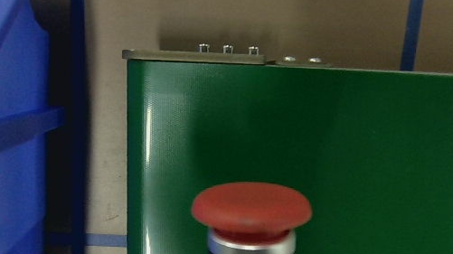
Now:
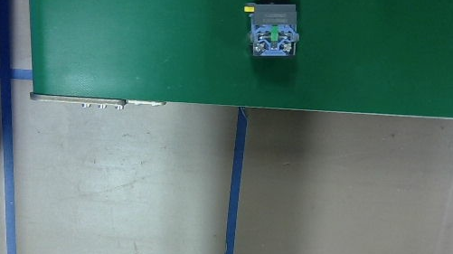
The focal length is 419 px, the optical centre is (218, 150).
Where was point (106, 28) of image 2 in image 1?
hidden
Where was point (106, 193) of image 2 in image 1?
out of view
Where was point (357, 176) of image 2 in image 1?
out of view
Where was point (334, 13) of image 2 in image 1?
out of view
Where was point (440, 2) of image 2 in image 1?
out of view
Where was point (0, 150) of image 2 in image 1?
out of view
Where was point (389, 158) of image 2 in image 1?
out of view
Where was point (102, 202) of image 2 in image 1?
out of view
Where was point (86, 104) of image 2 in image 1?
out of view
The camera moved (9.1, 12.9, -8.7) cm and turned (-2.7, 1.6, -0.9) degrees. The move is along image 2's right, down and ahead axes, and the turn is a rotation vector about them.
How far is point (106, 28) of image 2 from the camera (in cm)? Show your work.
Match in image 1: hidden, so can't triangulate
Depth by eye ≈ 34.3 cm
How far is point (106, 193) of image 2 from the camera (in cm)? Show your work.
Match in image 1: out of view, so can't triangulate
Depth by eye ≈ 45.1 cm
